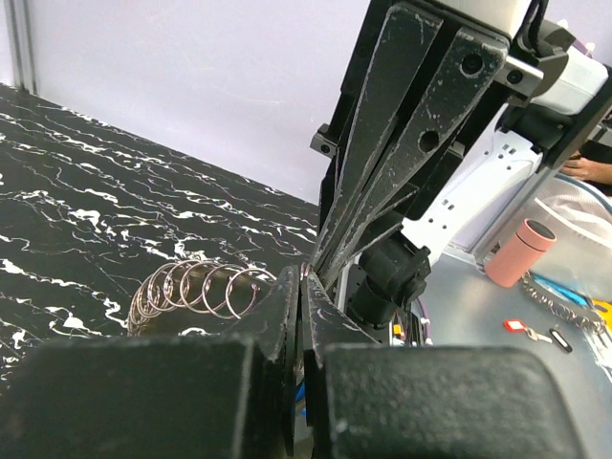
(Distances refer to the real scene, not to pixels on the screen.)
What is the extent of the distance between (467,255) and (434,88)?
2.389 feet

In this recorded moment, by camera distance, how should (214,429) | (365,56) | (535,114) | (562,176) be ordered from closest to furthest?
1. (214,429)
2. (365,56)
3. (535,114)
4. (562,176)

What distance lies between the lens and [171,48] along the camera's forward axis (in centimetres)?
69.1

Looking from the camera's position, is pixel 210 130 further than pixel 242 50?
Yes

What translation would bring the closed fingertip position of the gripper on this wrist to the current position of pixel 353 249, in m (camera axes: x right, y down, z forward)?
(0.023, -0.012, 0.019)

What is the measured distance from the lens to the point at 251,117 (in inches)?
29.08

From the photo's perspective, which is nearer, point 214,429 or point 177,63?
point 214,429

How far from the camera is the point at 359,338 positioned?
0.078 metres

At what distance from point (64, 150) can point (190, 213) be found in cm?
24.9

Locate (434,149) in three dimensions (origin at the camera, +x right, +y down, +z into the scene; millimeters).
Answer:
(53, -35, 155)

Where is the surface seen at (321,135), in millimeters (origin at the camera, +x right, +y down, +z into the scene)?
(8, -57, 217)

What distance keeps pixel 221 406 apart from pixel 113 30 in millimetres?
846

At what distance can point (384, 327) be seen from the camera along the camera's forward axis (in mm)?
546

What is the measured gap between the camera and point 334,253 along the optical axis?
0.163m

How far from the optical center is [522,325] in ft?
2.196

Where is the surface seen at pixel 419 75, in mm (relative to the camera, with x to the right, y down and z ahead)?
(46, -65, 153)

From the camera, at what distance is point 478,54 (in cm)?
13.8

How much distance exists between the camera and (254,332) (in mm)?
82

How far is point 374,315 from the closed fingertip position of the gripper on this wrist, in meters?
0.400

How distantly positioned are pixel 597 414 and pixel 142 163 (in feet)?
2.802

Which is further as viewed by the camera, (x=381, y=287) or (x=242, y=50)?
(x=242, y=50)

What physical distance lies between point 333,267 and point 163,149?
668 mm

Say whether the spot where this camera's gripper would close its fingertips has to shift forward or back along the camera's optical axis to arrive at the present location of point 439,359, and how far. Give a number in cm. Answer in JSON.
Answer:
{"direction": "back", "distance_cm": 11.6}

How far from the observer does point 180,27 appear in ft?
2.197

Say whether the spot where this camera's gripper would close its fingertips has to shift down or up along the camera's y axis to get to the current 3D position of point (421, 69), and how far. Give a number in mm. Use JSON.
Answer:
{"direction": "up", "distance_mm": 86}

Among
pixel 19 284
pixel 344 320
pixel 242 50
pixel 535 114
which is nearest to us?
pixel 344 320

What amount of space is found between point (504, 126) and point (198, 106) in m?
0.556
